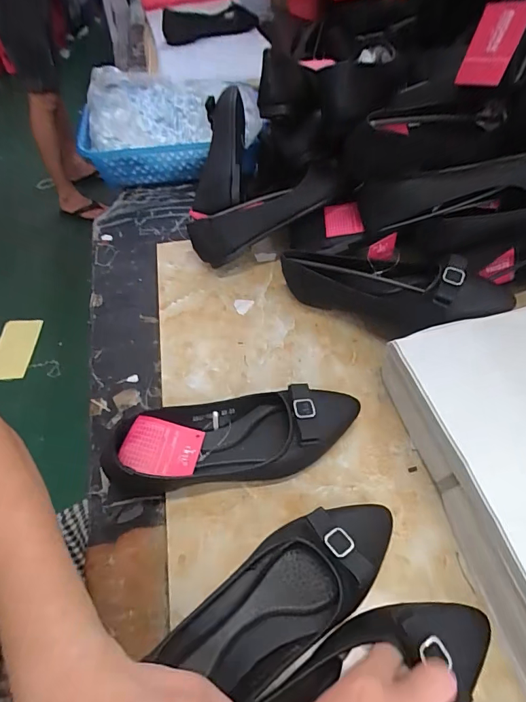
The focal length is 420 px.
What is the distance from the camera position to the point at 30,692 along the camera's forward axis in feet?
0.758

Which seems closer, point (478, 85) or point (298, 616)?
point (298, 616)

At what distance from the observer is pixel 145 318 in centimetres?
56.4

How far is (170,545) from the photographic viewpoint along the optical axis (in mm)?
384

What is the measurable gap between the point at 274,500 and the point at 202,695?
175mm

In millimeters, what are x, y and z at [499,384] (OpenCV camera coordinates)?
(222, 32, 393)

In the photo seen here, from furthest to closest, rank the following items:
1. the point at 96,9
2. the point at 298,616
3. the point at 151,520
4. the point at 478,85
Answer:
the point at 96,9
the point at 478,85
the point at 151,520
the point at 298,616

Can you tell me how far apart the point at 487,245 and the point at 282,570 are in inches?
18.16

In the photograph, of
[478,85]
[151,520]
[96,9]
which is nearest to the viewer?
[151,520]

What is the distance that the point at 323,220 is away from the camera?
583mm

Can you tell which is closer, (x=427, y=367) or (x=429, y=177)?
(x=427, y=367)

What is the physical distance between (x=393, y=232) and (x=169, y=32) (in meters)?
0.820

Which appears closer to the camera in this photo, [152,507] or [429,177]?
[152,507]

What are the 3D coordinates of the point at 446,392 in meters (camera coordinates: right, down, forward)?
(0.177, 0.040, 0.404)

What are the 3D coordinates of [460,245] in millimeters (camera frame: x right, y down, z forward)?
(269, -144, 571)

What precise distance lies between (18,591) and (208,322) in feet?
1.159

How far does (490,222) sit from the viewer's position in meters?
0.535

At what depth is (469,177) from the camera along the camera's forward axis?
493mm

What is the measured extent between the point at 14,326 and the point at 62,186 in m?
0.716

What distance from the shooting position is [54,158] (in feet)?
5.850

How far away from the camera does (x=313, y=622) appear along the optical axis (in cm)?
33.4

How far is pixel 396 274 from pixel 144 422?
0.335m

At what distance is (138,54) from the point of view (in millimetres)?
1068
